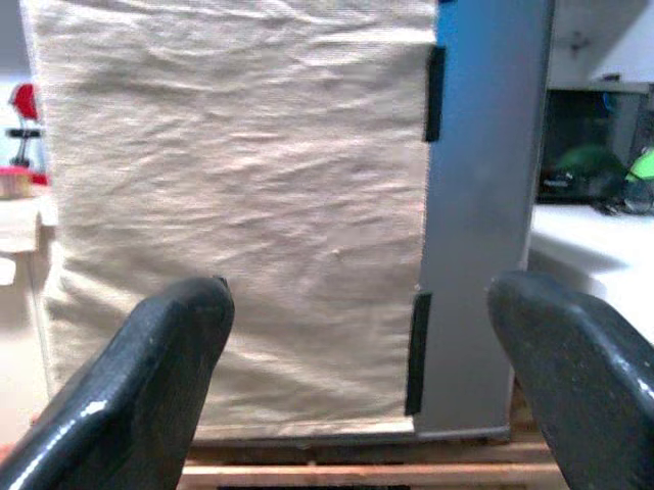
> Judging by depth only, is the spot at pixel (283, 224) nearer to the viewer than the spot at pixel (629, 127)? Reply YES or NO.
YES
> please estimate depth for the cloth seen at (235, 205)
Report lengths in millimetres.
345 millimetres
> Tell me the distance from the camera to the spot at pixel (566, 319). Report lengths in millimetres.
72 millimetres
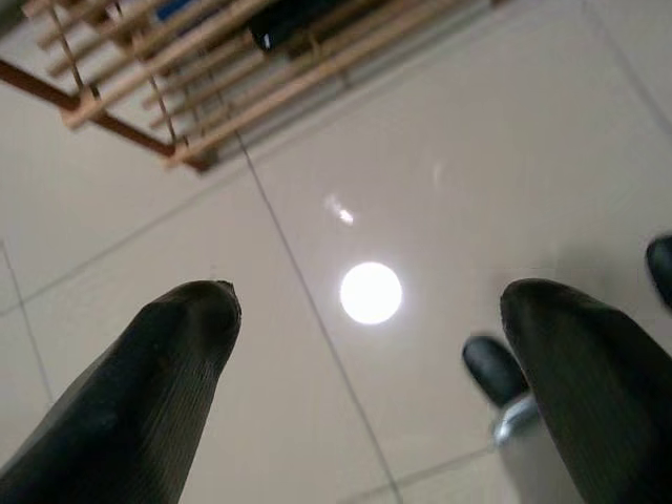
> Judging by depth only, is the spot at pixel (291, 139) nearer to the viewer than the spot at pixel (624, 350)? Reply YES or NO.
NO
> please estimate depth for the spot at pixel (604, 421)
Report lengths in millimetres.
66 millimetres
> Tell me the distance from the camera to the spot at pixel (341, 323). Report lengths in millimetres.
710 millimetres
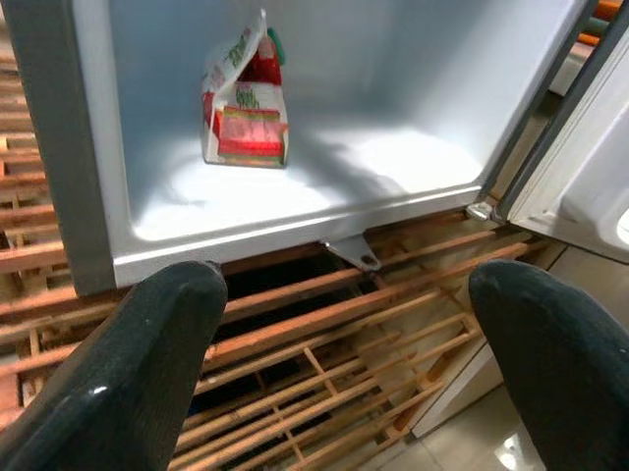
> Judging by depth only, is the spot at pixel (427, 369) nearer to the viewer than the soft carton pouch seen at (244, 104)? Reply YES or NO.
NO
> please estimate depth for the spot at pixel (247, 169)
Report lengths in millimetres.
327 millimetres
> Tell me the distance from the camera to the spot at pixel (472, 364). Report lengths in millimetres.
728 millimetres
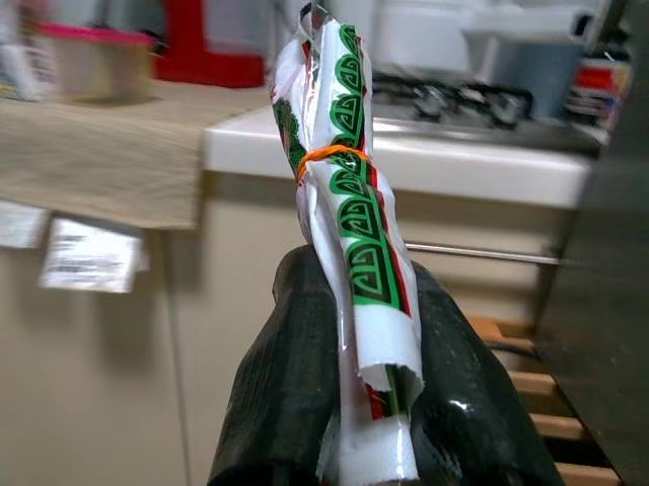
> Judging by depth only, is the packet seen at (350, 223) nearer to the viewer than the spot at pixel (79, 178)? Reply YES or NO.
YES
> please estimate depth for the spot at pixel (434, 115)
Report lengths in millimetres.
403 millimetres
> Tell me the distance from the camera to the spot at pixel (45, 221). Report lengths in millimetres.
362 millimetres
